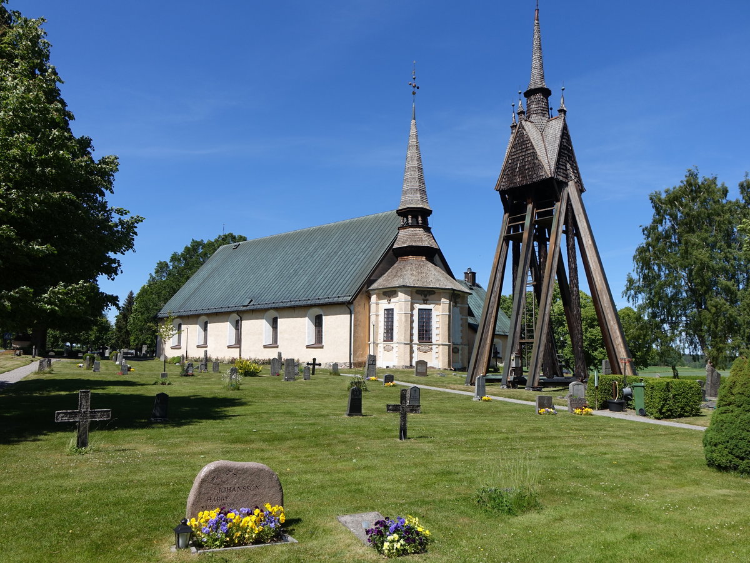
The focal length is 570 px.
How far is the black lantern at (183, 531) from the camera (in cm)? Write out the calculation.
Endpoints: (183, 518), (186, 548)
True size ≈ 35.0 cm
Size in the image = √((186 - 183)² + (548 - 518)²) = 30 px
Distance = focal length × true size / size in the image = 570 × 35.0 / 30 = 665.0 cm
